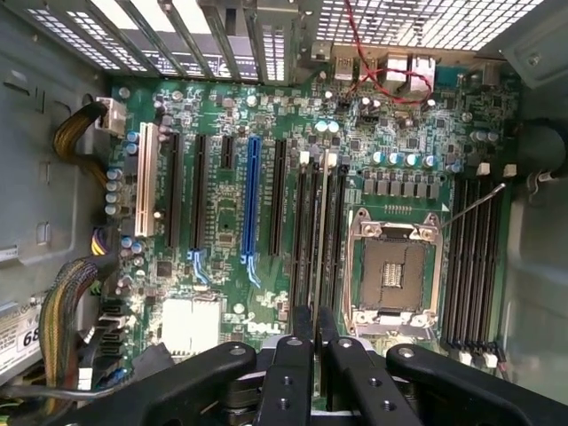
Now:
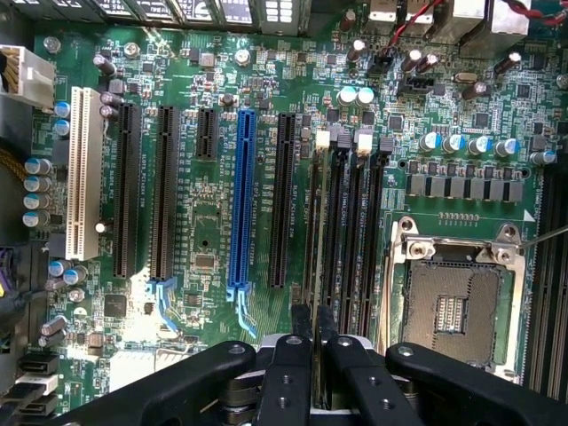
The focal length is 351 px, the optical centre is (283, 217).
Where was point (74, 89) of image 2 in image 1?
[141, 124]
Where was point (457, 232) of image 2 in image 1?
[396, 218]
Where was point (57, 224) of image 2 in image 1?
[125, 213]
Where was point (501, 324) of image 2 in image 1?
[427, 281]
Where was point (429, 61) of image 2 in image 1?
[375, 105]
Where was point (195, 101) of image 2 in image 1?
[219, 130]
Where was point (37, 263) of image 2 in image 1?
[115, 238]
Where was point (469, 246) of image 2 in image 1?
[405, 228]
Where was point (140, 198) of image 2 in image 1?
[182, 195]
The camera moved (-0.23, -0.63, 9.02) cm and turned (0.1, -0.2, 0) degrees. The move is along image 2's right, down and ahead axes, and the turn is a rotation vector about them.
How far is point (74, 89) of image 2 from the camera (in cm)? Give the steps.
Match in image 1: (141, 124)
Lens distortion: small
Without the rotation = (141, 124) rotated by (-0.1, 0.2, 0) degrees = (142, 125)
Disparity in x = 142 - 74 = 68 px
Pixels from centre = 142 - 283 = -141 px
Depth = (focal length * move right - pixels from centre * move ahead) / disparity = (351 * (-0.23) - (-141) * 9.02) / 68 = (-80.73 - (-1271.82)) / 68 = 1191.09 / 68 = 17.5 cm
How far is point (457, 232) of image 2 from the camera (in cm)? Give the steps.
Match in image 1: (396, 218)
Lens distortion: small
Without the rotation = (396, 218) rotated by (-0.1, 0.2, 0) degrees = (397, 219)
Disparity in x = 397 - 457 = -60 px
Pixels from centre = 397 - 283 = 114 px
Depth = (focal length * move right - pixels from centre * move ahead) / disparity = (351 * (-0.23) - 114 * 9.02) / (-60) = (-80.73 - 1028.28) / (-60) = -1109.01 / (-60) = 18.5 cm
